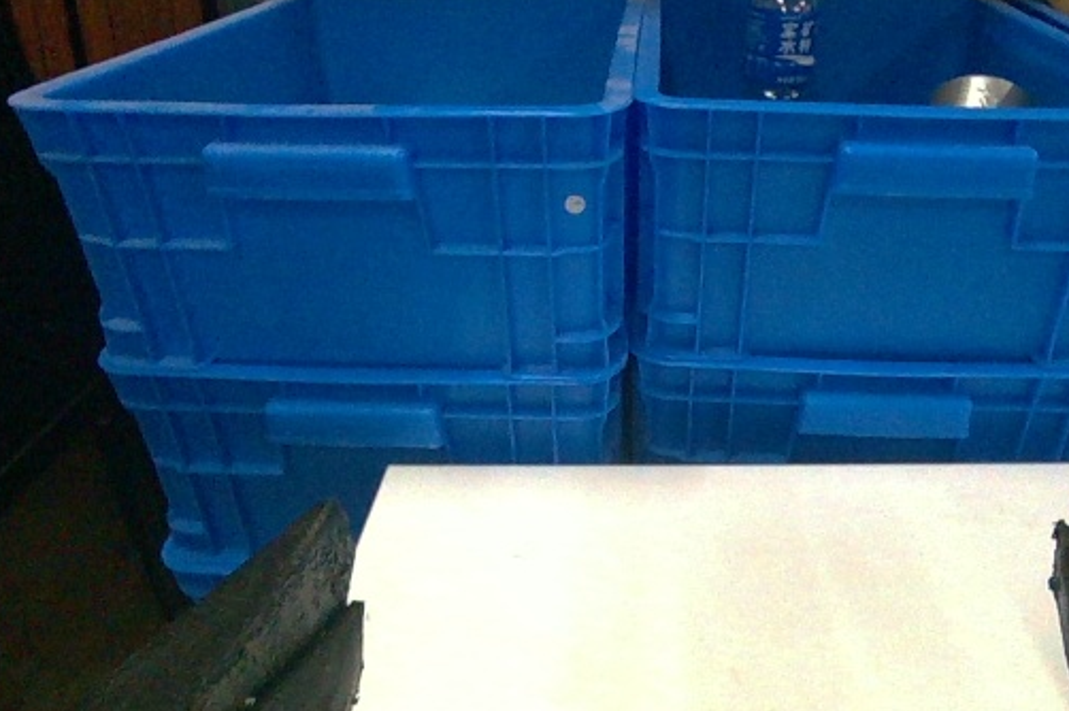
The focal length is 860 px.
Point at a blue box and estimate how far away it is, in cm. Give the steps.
Position in the image: (333, 175)
Endpoints: (55, 177), (622, 183)
Size in the image = sqrt((622 - 55)^2 + (183 - 177)^2) = 567 px
True size: about 29.7 cm
Distance = focal length * true size / size in the image = 860 * 29.7 / 567 = 45.0 cm
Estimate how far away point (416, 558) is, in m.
0.44
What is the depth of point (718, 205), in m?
0.47
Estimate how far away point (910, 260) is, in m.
0.48
